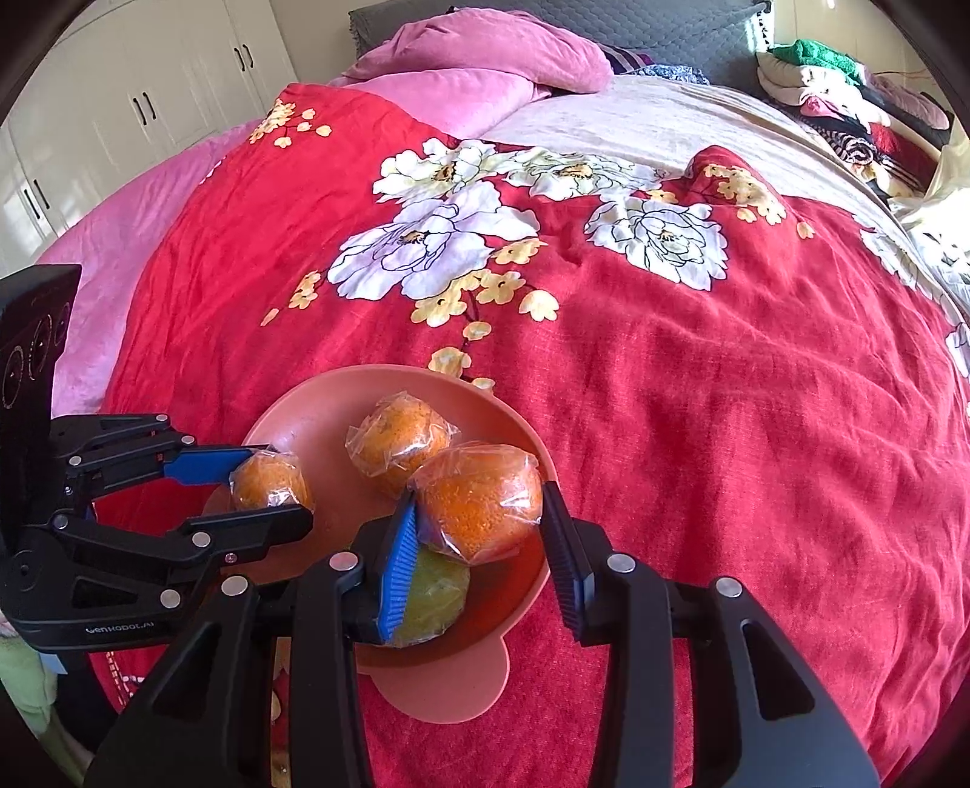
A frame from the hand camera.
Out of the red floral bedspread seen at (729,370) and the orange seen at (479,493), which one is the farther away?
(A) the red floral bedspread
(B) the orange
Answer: A
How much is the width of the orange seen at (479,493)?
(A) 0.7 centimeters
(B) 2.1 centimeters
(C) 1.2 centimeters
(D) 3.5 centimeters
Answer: D
